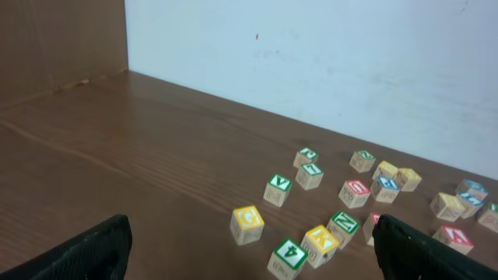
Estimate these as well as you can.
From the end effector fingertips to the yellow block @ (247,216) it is 216 millimetres.
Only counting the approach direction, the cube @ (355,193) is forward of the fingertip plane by 234 millimetres.
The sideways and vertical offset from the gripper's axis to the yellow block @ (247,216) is 3 millimetres left and 144 millimetres down.
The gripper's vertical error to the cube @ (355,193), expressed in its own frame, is 165 millimetres down.
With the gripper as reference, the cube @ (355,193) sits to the right.
